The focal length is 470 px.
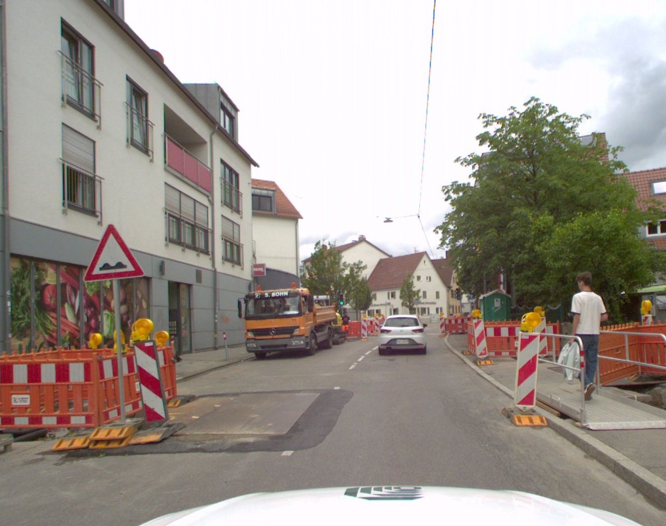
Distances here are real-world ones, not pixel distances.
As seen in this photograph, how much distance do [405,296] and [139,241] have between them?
170 feet

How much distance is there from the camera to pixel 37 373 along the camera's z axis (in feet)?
21.9

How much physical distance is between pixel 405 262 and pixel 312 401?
219 ft

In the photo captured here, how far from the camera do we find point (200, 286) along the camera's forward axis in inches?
813

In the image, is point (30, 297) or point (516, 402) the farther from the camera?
point (30, 297)

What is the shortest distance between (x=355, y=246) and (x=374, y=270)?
5289 mm

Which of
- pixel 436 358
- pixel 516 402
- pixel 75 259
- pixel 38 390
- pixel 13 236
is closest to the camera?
pixel 516 402

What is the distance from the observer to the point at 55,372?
6.65 meters

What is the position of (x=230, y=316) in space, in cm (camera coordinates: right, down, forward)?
(-497, 269, 2380)

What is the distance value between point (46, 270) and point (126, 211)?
12.9 feet

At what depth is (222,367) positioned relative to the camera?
50.1ft

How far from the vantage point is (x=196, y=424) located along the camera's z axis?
21.3ft

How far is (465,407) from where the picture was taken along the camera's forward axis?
7163 mm

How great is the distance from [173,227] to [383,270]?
2342 inches

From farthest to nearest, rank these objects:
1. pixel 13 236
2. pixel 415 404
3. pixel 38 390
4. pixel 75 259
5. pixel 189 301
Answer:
pixel 189 301 > pixel 75 259 > pixel 13 236 > pixel 38 390 > pixel 415 404

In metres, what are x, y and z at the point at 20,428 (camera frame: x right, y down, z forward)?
(-4.56, 2.43, 7.21)

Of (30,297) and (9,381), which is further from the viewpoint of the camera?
(30,297)

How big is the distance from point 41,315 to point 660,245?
2985 centimetres

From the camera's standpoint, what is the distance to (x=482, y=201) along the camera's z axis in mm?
16542

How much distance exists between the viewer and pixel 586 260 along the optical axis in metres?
12.2

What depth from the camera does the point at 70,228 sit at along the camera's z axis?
13.3 meters

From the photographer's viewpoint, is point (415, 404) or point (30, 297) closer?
point (415, 404)

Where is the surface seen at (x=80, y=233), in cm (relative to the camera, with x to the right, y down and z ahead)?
(-676, -73, 1366)
